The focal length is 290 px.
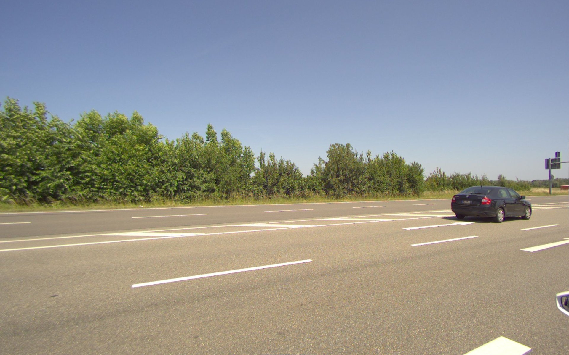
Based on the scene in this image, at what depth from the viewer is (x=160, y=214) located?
12.0m

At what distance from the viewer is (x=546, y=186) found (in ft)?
167

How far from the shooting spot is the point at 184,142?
70.4 ft

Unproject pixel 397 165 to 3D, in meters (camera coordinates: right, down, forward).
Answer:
(12.04, -1.46, 31.78)

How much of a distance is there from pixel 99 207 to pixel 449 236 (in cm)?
1459

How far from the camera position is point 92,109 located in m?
18.9

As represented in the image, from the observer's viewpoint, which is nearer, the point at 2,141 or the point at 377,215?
the point at 377,215

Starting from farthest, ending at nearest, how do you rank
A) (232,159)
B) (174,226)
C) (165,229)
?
(232,159)
(174,226)
(165,229)

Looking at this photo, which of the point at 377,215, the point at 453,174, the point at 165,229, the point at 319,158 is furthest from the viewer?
the point at 453,174

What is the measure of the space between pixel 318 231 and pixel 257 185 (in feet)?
50.0

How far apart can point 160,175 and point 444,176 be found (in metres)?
38.6

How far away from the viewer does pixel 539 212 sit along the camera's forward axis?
15.1 m

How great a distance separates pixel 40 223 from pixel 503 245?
43.7 feet

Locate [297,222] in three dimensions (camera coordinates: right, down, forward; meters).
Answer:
(0.38, 1.46, 10.29)

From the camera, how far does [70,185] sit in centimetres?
1636

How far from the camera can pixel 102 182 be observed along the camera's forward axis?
17.0 meters

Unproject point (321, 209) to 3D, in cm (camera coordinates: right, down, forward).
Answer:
(180, 145, 1498)

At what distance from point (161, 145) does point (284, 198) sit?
374 inches

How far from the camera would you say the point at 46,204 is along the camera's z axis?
15.9 m

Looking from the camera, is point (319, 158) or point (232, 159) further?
point (319, 158)

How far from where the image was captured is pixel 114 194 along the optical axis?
17.1 meters

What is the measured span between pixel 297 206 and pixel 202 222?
7170 mm

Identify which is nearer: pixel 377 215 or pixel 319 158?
pixel 377 215
